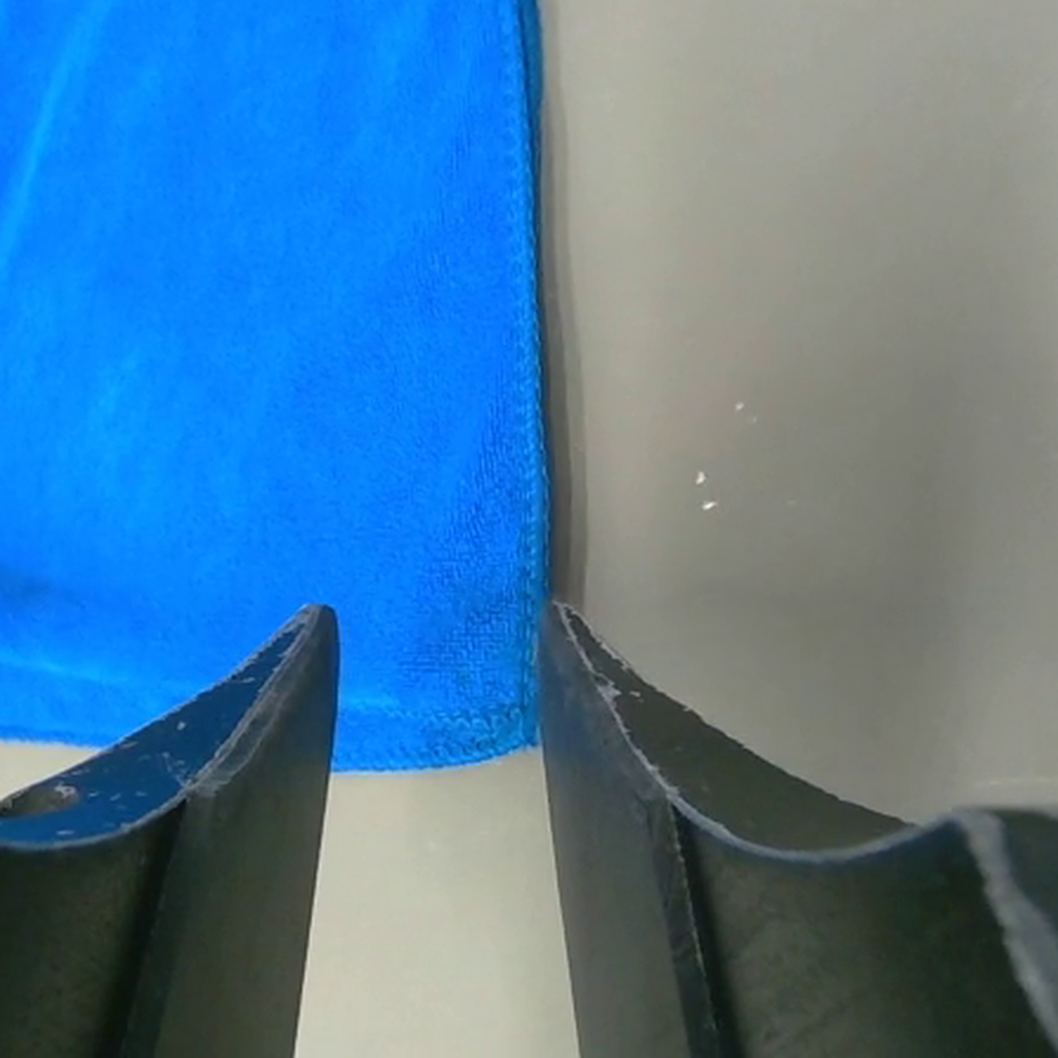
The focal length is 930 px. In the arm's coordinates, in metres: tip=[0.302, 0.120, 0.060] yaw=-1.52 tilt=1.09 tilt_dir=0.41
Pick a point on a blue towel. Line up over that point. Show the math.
Blue towel: at (190, 374)
Where the gripper would land: (568, 619)
Offset right in the picture ≈ -0.108 m
Offset up in the picture ≈ 0.064 m
Picture right, in the arm's axes = (cos(yaw), sin(yaw)) = (cos(-1.52), sin(-1.52)) = (0.051, -0.999)
Picture up, in the arm's axes = (-sin(yaw), cos(yaw)) = (0.999, 0.051)
Move = offset right × picture right + offset up × picture up = -0.108 × (0.051, -0.999) + 0.064 × (0.999, 0.051) = (0.058, 0.111) m
Target = tip + move = (0.302, 0.120) + (0.058, 0.111) = (0.360, 0.231) m
Distance to move = √(0.058² + 0.111²) = 0.125 m
Already lined up (within 0.02 m)? 0.125 ≥ 0.02, so no
